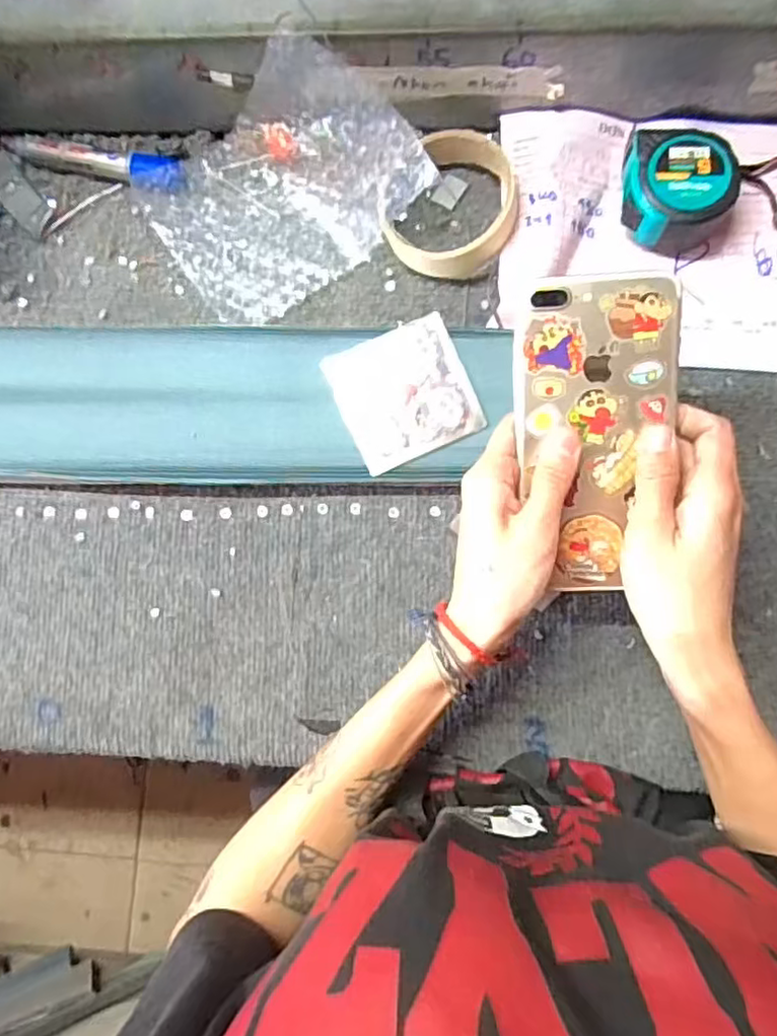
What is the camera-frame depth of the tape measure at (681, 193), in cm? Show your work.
Edge pixels: (676, 128), (676, 257)
Physical span parallel to the image plane ≈ 7.9 cm
Span in the image = 257 − 128 = 129 px
Focal length ≈ 660 px
Depth = focal length × physical span / span in the image = 660 × 7.9 / 129 = 40.4 cm
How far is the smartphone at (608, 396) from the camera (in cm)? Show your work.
Edge pixels: (596, 277), (596, 592)
Physical span parallel to the image plane ≈ 15.6 cm
Span in the image = 592 − 277 = 315 px
Depth = focal length × physical span / span in the image = 660 × 15.6 / 315 = 32.7 cm
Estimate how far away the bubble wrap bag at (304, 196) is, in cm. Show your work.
Edge pixels: (374, 89), (199, 296)
Physical span parallel to the image plane ≈ 16.9 cm
Span in the image = √((374 − 199)² + (296 − 89)²) = 271 px
Depth = focal length × physical span / span in the image = 660 × 16.9 / 271 = 41.2 cm
